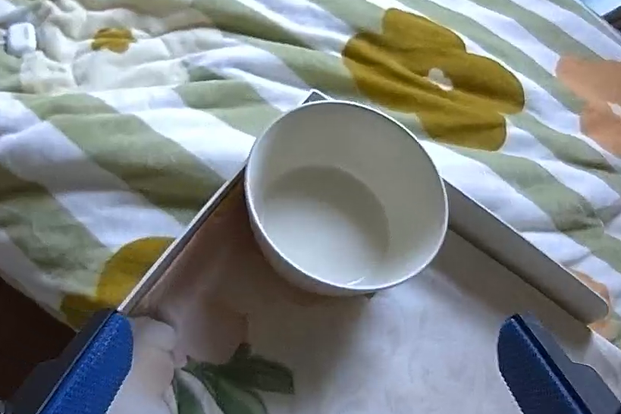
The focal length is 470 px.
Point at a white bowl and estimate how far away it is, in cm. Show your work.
Location: (344, 195)
Endpoints: (327, 101), (365, 293)
Size in the image = sqrt((365 - 327)^2 + (293 - 101)^2) = 196 px
Physical size ≈ 11.4 cm
Distance from the camera = focal length * physical size / size in the image = 470 * 11.4 / 196 = 27.3 cm
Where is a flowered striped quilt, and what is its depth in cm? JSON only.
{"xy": [74, 6], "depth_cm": 55.7}
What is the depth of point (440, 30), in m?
0.697
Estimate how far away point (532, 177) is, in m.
0.618
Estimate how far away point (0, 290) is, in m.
0.804
